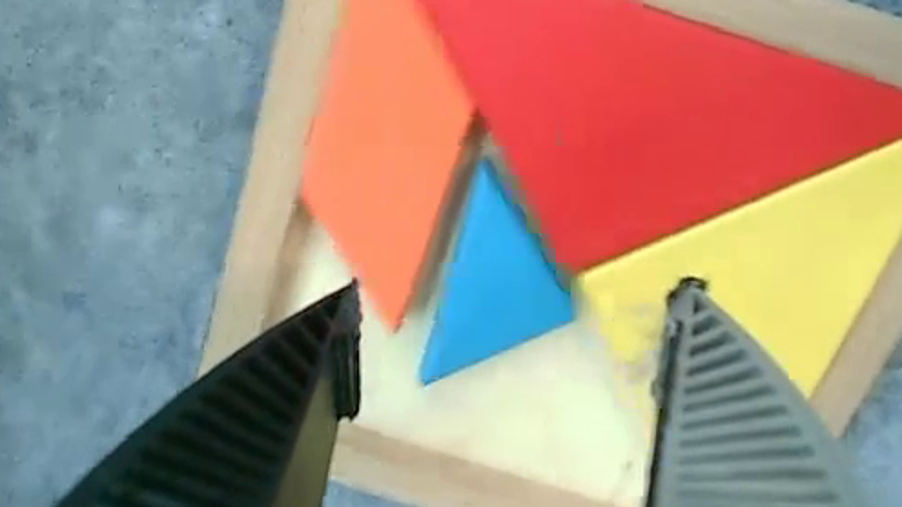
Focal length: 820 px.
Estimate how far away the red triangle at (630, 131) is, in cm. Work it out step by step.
True size ≈ 4.5 cm
Opposite edges: (587, 265), (669, 15)
Size in the image = √((669 − 587)² + (265 − 15)²) = 263 px
Distance = focal length × true size ÷ size in the image = 820 × 4.5 ÷ 263 = 14.0 cm
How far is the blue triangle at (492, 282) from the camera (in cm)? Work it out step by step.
True size ≈ 2.3 cm
Opposite edges: (449, 270), (572, 305)
Size in the image = √((572 − 449)² + (305 − 270)²) = 128 px
Distance = focal length × true size ÷ size in the image = 820 × 2.3 ÷ 128 = 14.7 cm
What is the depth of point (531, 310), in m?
0.15
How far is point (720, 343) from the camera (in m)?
0.10
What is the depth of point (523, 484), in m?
0.17
